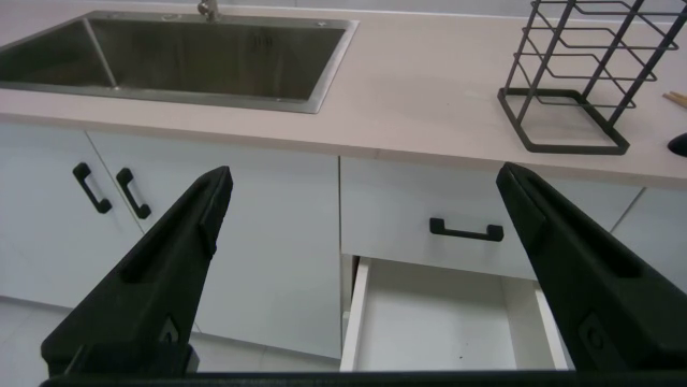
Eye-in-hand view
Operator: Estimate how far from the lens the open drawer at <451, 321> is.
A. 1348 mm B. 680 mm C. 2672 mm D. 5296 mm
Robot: B
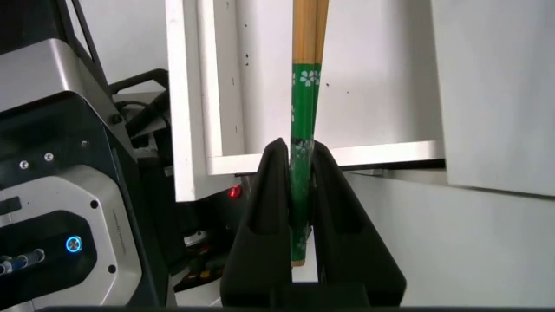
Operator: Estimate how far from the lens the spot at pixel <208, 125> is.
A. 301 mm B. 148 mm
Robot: A
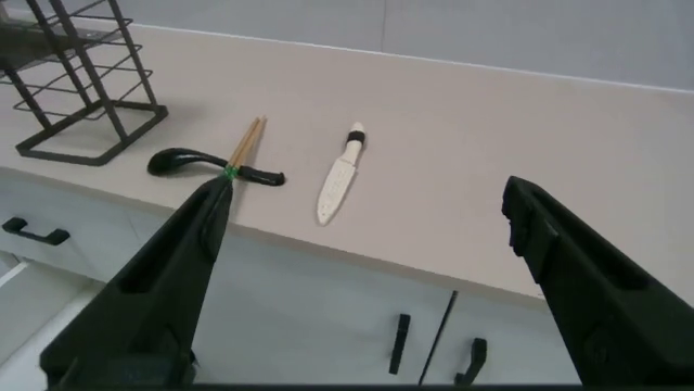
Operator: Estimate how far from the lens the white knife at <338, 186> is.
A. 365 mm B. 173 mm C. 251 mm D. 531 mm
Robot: A
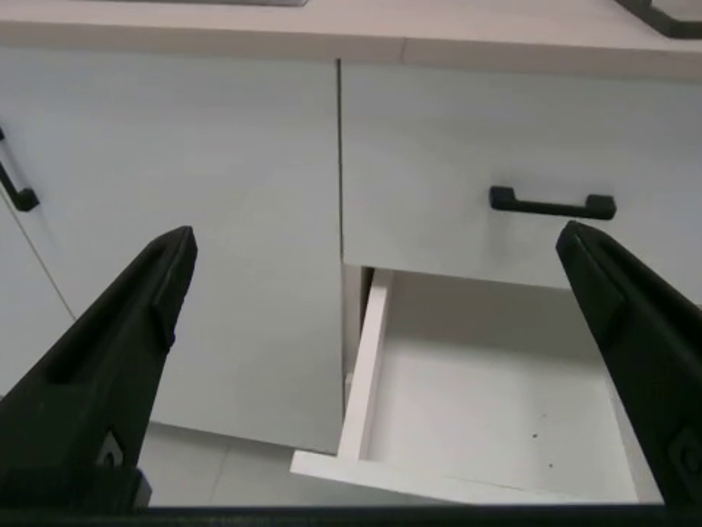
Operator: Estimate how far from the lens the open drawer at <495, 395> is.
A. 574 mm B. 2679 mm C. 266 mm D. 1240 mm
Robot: A
